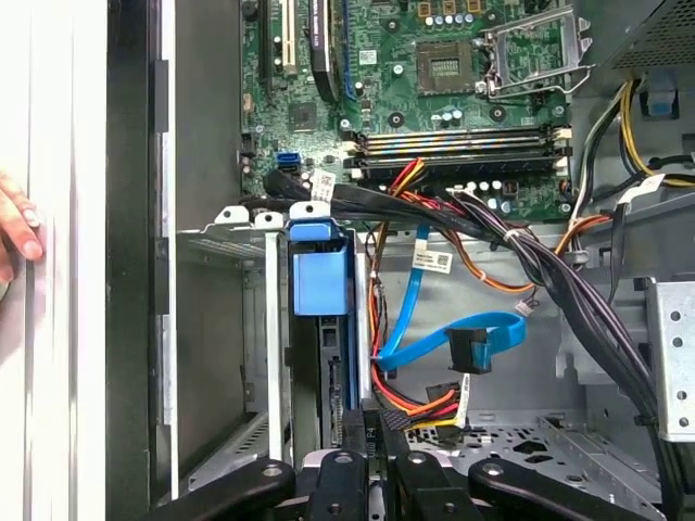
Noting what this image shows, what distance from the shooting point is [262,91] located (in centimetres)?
33.4

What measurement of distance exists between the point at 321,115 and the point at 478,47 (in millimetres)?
127

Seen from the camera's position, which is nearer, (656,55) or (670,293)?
(670,293)

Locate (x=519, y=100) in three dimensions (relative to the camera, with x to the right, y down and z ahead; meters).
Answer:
(0.129, -0.122, 0.315)

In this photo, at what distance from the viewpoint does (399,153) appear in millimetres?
313

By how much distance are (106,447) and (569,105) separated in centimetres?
36.0

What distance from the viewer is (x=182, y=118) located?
0.647 feet

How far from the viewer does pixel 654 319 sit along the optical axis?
16.7 centimetres

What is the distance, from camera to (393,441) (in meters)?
0.132

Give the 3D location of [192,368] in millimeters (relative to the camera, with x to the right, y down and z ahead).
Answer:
(-82, 55, 231)

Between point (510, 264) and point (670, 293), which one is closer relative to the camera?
point (670, 293)

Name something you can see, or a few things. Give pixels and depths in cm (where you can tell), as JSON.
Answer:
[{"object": "disk", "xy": [323, 284], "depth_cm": 18.0}, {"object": "wire plug", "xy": [396, 419]}, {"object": "loose cables", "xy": [510, 248]}]

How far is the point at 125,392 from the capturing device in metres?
0.168

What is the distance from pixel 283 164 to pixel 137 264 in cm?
17.5

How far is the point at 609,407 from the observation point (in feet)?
0.906

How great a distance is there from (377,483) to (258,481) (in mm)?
43

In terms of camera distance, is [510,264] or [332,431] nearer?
[332,431]

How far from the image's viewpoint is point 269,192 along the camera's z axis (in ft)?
0.952
